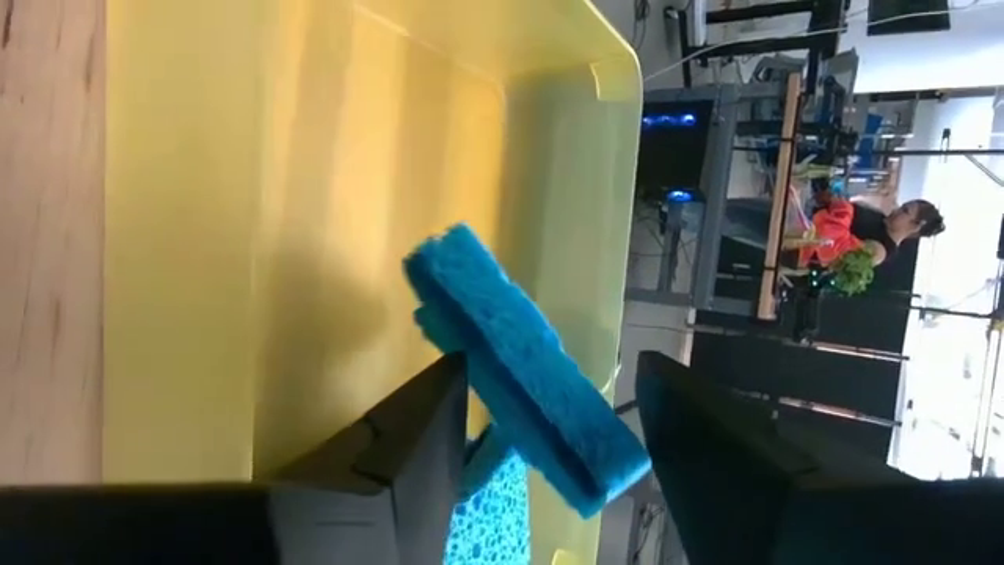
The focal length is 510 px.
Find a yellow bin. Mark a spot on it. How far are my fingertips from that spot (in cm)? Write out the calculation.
Where the fingertips would meet: pixel (561, 369), depth ≈ 10.9 cm
Yellow bin: pixel (316, 189), depth ≈ 16.0 cm
Forward = object depth − fingertip depth = 16.0 − 10.9 = 5.1 cm
Right of the fingertips ≈ -7.3 cm
Down from the fingertips ≈ -4.8 cm
Straight-line distance = √(forward² + right² + down²) = √(5.1² + (-7.3)² + (-4.8)²) = 10.1 cm
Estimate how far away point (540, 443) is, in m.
0.11
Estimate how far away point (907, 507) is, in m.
0.04
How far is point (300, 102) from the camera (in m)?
0.15
